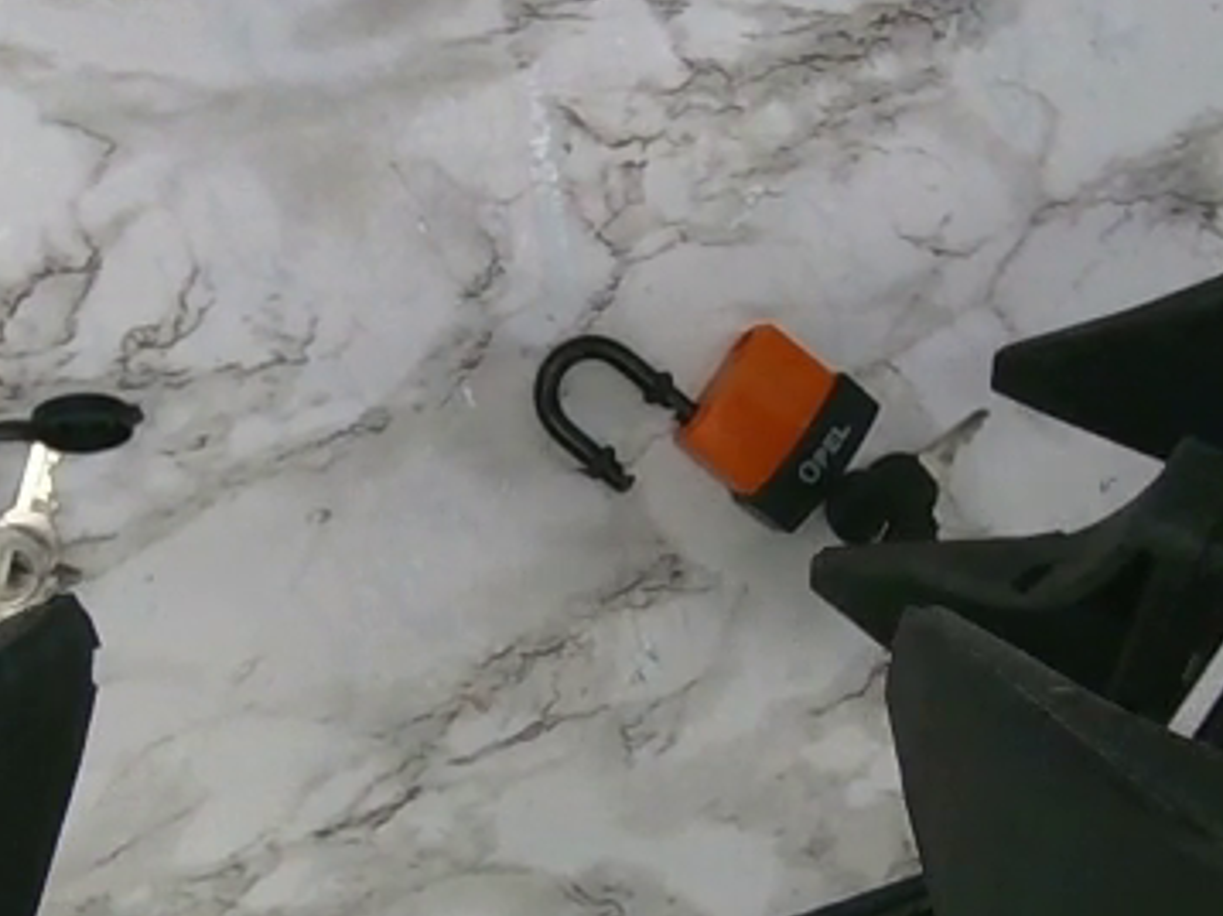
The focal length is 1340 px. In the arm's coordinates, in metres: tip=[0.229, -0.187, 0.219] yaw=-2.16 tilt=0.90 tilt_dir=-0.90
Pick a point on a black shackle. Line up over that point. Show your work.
Black shackle: at (585, 350)
Where the gripper would land: (240, 519)
Error right in the image ≈ 0.092 m
Error up in the image ≈ 0.044 m
Image right, in the arm's axes = (cos(yaw), sin(yaw)) = (cos(-2.16), sin(-2.16)) = (-0.556, -0.831)
Image up, in the arm's axes = (-sin(yaw), cos(yaw)) = (0.831, -0.556)
Move = error right × image right + error up × image up = 0.092 × (-0.556, -0.831) + 0.044 × (0.831, -0.556) = (-0.015, -0.101) m
Goal = tip + move = (0.229, -0.187) + (-0.015, -0.101) = (0.214, -0.288) m
Length of the move = √((-0.015)² + (-0.101)²) = 0.102 m
Lined up before moving (within 0.02 m)? 0.102 ≥ 0.02, so no
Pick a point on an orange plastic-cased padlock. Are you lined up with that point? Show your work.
Orange plastic-cased padlock: at (777, 428)
Where the gripper would land: (240, 519)
Error right in the image ≈ 0.141 m
Error up in the image ≈ 0.022 m
Image right, in the arm's axes = (cos(yaw), sin(yaw)) = (cos(-2.16), sin(-2.16)) = (-0.556, -0.831)
Image up, in the arm's axes = (-sin(yaw), cos(yaw)) = (0.831, -0.556)
Move = error right × image right + error up × image up = 0.141 × (-0.556, -0.831) + 0.022 × (0.831, -0.556) = (-0.060, -0.129) m
Goal = tip + move = (0.229, -0.187) + (-0.060, -0.129) = (0.169, -0.316) m
Length of the move = √((-0.060)² + (-0.129)²) = 0.142 m
Lined up (within 0.02 m)? 0.142 ≥ 0.02, so no
